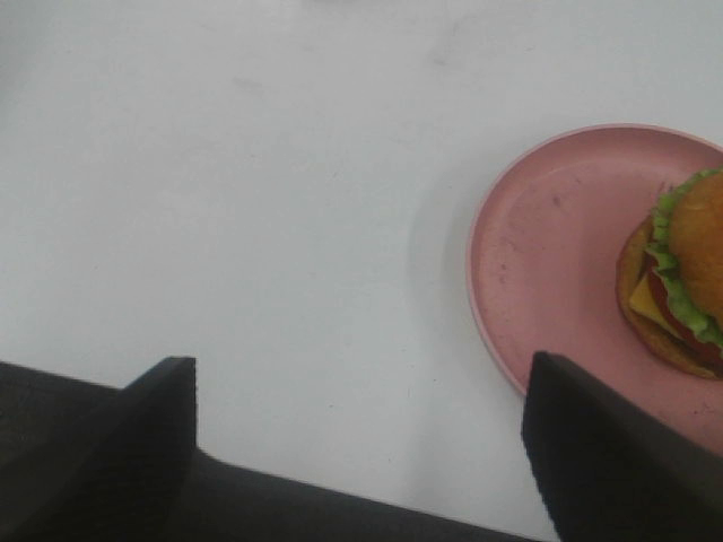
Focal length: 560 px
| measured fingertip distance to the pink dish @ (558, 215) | 0.279 m. |
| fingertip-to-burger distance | 0.224 m. |
